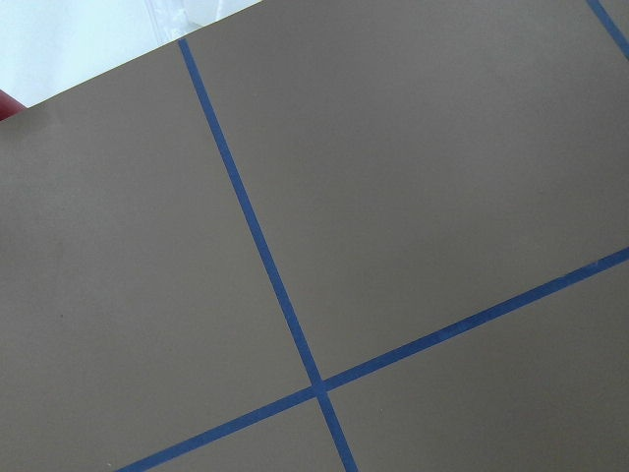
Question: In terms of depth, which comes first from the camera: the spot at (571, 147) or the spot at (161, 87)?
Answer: the spot at (571, 147)

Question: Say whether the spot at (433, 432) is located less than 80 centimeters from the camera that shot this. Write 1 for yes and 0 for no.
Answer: 1

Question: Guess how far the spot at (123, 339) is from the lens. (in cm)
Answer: around 43.7 centimeters

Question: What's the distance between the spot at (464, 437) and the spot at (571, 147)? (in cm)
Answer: around 27.9 centimeters

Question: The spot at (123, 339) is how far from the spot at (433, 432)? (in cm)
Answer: around 29.6 centimeters

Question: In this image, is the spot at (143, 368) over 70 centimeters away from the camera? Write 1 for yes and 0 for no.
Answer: 0

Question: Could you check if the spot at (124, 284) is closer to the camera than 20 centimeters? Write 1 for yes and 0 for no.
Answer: 0

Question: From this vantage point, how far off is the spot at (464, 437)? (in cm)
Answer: around 38.1 centimeters

